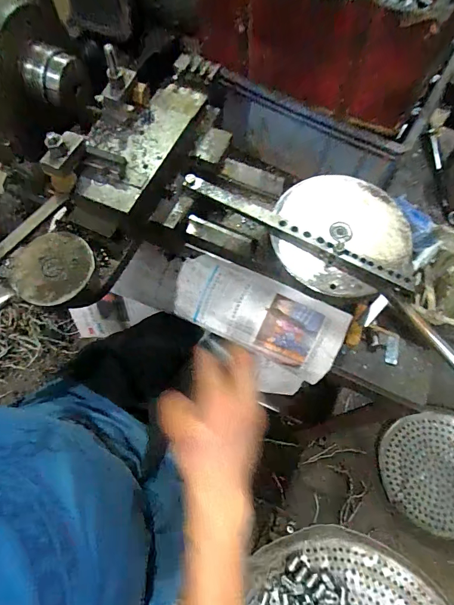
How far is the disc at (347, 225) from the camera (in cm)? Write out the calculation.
Edge pixels: (270, 237), (411, 237)
Real size ≈ 19.2 cm
Size in pixels = 411 - 270 = 141 px
Focal length ≈ 360 px
Depth = focal length × real size / size in pixels = 360 × 19.2 / 141 = 49.0 cm
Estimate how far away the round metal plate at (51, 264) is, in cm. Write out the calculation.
Edge pixels: (7, 270), (95, 269)
Real size ≈ 10.8 cm
Size in pixels = √((95 - 7)² + (270 - 269)²) = 88 px
Depth = focal length × real size / size in pixels = 360 × 10.8 / 88 = 44.2 cm
